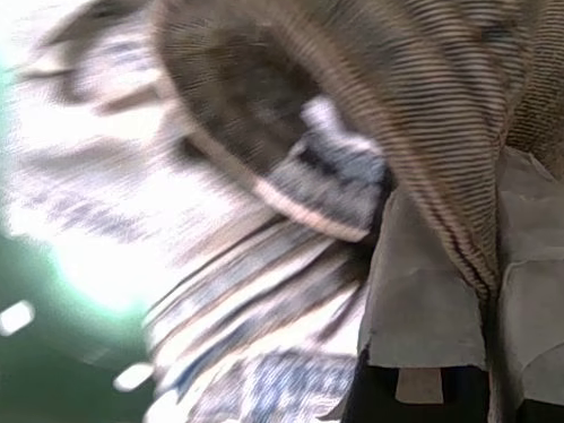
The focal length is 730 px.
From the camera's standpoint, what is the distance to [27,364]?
0.27 meters

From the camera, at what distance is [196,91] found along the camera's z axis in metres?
0.18

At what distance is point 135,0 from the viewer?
220 mm

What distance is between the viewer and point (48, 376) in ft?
0.90

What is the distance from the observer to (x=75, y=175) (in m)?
0.24

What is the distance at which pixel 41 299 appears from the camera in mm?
280

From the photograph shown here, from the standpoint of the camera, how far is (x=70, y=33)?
233mm

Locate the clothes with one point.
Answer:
(478, 53)
